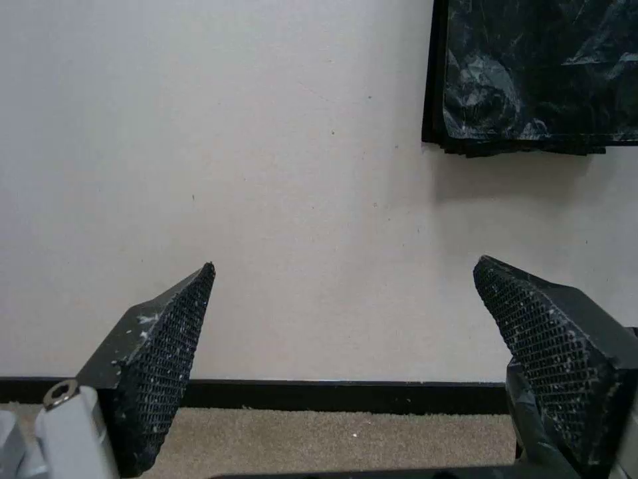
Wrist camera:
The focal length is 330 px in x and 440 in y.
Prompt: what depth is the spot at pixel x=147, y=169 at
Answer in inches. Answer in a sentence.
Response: The spot at pixel x=147, y=169 lies at roughly 23.1 in from the camera.

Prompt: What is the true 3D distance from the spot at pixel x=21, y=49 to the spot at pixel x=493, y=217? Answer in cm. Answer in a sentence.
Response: The spot at pixel x=493, y=217 lies at a distance from the spot at pixel x=21, y=49 of about 83.0 cm.

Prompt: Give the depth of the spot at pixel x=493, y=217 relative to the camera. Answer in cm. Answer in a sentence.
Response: In this image, the depth of the spot at pixel x=493, y=217 is roughly 55.1 cm.

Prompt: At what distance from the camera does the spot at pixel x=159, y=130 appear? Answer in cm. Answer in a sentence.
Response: The distance between the lens and the spot at pixel x=159, y=130 is 56.7 cm.

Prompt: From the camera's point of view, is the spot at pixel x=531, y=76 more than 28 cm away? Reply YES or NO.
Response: YES

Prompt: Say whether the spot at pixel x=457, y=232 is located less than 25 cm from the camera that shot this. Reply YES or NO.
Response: NO

